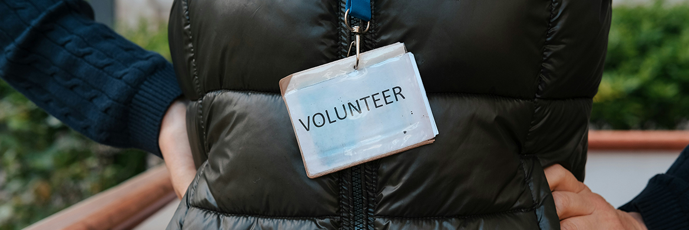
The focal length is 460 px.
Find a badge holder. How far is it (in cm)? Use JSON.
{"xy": [358, 108], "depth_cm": 32.2}
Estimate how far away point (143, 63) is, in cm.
46.2
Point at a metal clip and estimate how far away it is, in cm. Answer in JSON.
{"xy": [355, 37], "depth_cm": 31.9}
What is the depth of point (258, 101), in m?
0.337
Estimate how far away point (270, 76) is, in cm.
33.2
